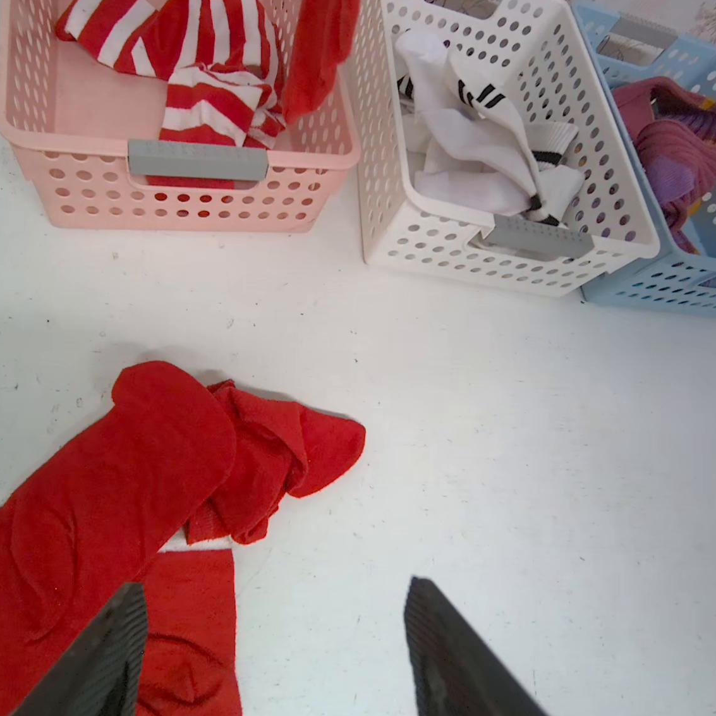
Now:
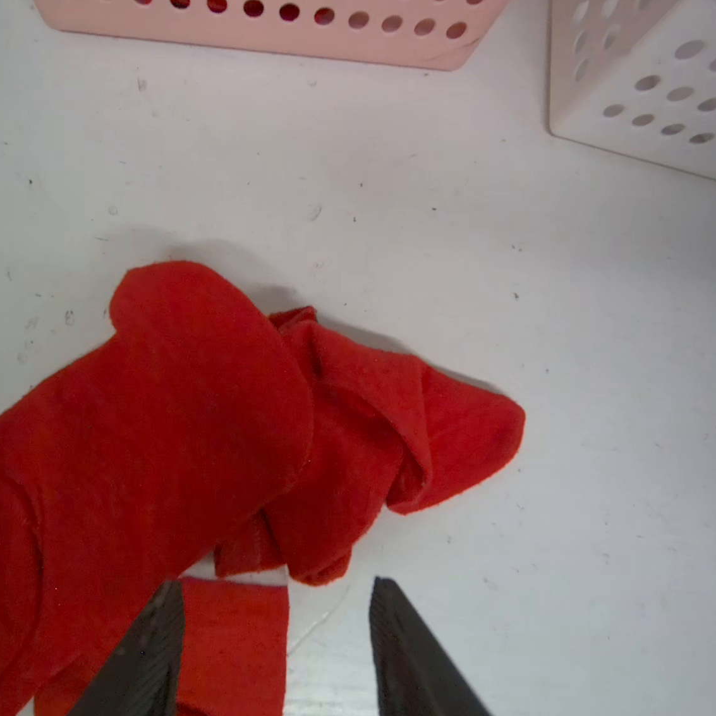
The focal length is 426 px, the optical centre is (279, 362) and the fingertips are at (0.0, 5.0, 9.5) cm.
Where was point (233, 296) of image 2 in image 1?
[185, 377]
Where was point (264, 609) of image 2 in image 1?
[218, 566]
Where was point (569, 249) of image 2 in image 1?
[384, 330]
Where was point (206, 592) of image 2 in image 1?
[180, 559]
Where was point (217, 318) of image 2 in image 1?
[177, 391]
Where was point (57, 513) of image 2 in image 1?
[84, 521]
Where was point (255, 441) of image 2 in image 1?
[204, 457]
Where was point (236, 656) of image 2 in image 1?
[204, 599]
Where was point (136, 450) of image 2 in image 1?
[132, 474]
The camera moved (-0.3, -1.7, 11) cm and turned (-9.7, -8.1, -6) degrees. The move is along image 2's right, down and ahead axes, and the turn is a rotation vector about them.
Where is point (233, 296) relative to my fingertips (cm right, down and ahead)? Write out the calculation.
Match in image 1: (185, 377)
Lens distortion: small
With the camera's turn undone = (185, 377) rotated by (9.7, 8.1, 6) degrees = (249, 298)
Parallax in x = 249 - 233 = 16 px
Pixels from centre = 249 - 279 = -30 px
Depth = (focal length * move right - pixels from centre * move ahead) / parallax = (426 * (-0.3) - (-30) * 11) / 16 = (-127.8 - (-330)) / 16 = 202.2 / 16 = 12.6 cm
Right of the camera ≈ -1.4 cm
Down from the camera ≈ -1.8 cm
Offset = (right, down, depth) - fingertips = (-1.4, -1.8, 12.6) - (0.0, 5.0, 9.5) = (-1.4, -6.8, 3.1) cm
Between the fingers? no
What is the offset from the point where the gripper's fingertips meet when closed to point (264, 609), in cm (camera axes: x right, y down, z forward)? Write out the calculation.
Match in image 1: (218, 566)
Lens distortion: small
With the camera's turn undone = (218, 566) rotated by (9.7, 8.1, 6) degrees = (265, 478)
Parallax in y = 478 - 609 = -131 px
Pixels from centre = 478 - 362 = 116 px
Depth = (focal length * move down - pixels from centre * move ahead) / parallax = (426 * (-1.7) - 116 * 11) / (-131) = (-724.2 - 1276) / (-131) = -2000.2 / (-131) = 15.3 cm
Right of the camera ≈ -0.5 cm
Down from the camera ≈ 8.3 cm
Offset = (right, down, depth) - fingertips = (-0.5, 8.3, 15.3) - (0.0, 5.0, 9.5) = (-0.5, 3.3, 5.8) cm
Between the fingers? no
